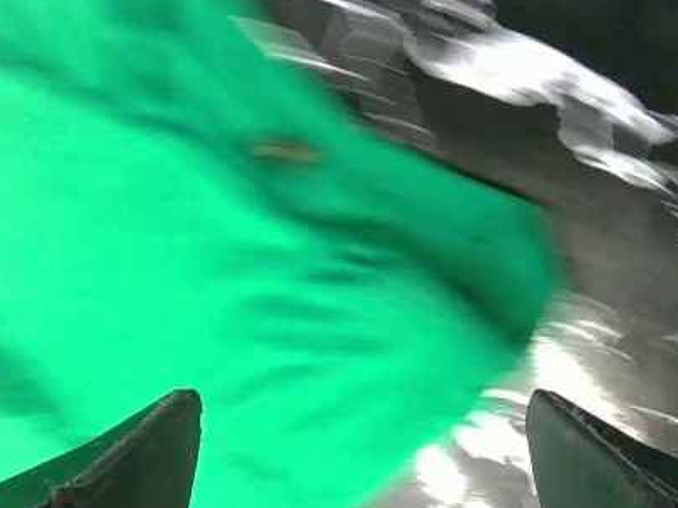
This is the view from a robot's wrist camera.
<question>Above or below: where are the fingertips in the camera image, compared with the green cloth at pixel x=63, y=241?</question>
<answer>below</answer>
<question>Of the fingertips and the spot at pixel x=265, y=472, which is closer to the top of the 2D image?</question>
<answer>the fingertips</answer>
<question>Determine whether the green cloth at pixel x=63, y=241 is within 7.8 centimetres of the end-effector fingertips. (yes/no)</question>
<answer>no</answer>
